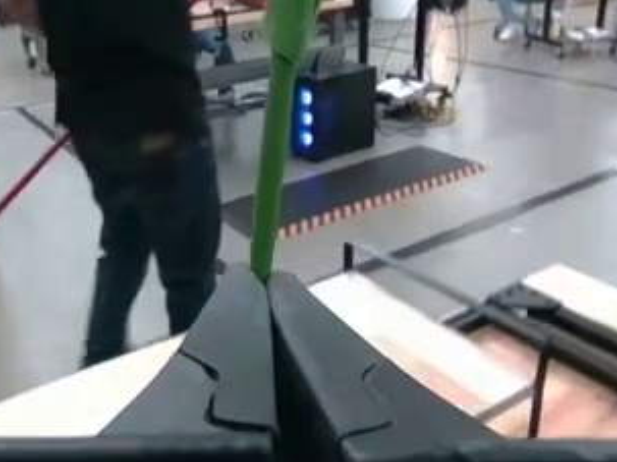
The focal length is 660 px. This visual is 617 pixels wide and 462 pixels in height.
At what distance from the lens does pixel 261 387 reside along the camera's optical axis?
6.9 centimetres

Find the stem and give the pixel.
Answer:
(271, 145)

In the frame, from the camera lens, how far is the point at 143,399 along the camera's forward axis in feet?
0.213

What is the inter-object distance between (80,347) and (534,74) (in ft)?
13.949

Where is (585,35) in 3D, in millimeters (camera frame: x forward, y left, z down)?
(5449, -2136, -1540)

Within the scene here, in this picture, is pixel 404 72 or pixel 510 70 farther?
pixel 510 70

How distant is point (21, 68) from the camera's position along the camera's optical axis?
5277 millimetres

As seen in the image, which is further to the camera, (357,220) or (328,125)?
(328,125)

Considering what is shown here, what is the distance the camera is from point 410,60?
4819mm

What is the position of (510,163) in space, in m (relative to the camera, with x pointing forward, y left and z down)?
(3.657, -1.039, -0.360)

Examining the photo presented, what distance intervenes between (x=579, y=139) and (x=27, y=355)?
3206mm

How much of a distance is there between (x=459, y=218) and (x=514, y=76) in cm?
258.4

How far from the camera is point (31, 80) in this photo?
5060mm

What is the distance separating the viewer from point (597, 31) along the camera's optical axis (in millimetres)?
5428

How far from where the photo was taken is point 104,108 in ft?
4.063

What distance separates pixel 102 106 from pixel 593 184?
277.5 centimetres

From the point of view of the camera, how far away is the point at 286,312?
0.090m

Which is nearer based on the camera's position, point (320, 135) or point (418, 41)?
point (320, 135)
